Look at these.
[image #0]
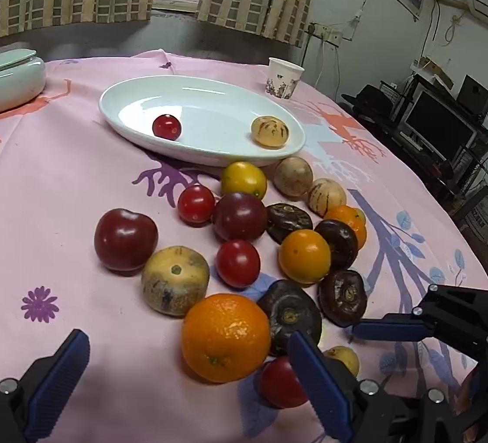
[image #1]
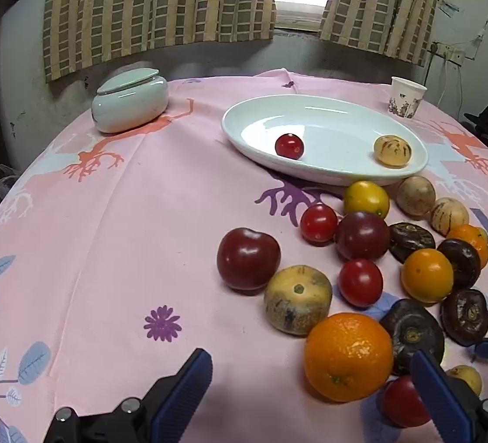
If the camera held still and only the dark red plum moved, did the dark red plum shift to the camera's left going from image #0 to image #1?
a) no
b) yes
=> a
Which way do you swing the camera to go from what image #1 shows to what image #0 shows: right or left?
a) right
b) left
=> a
